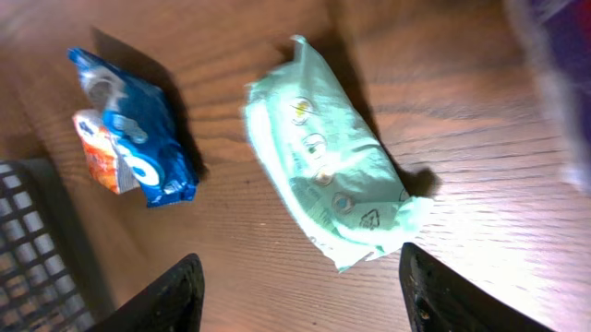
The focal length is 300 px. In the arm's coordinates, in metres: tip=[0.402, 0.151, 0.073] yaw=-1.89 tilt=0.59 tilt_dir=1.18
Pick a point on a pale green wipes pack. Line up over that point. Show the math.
Pale green wipes pack: at (357, 216)
Where the gripper would land: (371, 190)
Error right in the picture: about -0.002 m
Error up in the picture: about -0.010 m
Picture right, in the arm's axes = (cos(yaw), sin(yaw)) = (cos(-1.89), sin(-1.89)) = (-0.314, -0.949)
Picture up, in the arm's axes = (-sin(yaw), cos(yaw)) = (0.949, -0.314)
Move = error right * picture right + error up * picture up = -0.002 * (-0.314, -0.949) + (-0.010) * (0.949, -0.314) = (-0.009, 0.005) m
Goal = tip + move = (0.402, 0.151) + (-0.009, 0.005) = (0.393, 0.156) m
Distance to move = sqrt((-0.009)^2 + 0.005^2) = 0.010 m
Lined up already (within 0.02 m)? 0.010 < 0.02, so yes
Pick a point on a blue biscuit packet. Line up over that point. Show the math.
Blue biscuit packet: at (130, 100)
Where the gripper would land: (371, 190)
Error right in the picture: about -0.176 m
Error up in the picture: about 0.029 m
Picture right, in the arm's axes = (cos(yaw), sin(yaw)) = (cos(-1.89), sin(-1.89)) = (-0.314, -0.949)
Picture up, in the arm's axes = (-sin(yaw), cos(yaw)) = (0.949, -0.314)
Move = error right * picture right + error up * picture up = -0.176 * (-0.314, -0.949) + 0.029 * (0.949, -0.314) = (0.083, 0.158) m
Goal = tip + move = (0.402, 0.151) + (0.083, 0.158) = (0.485, 0.309) m
Distance to move = sqrt(0.083^2 + 0.158^2) = 0.178 m
Lined up already (within 0.02 m)? 0.178 >= 0.02, so no
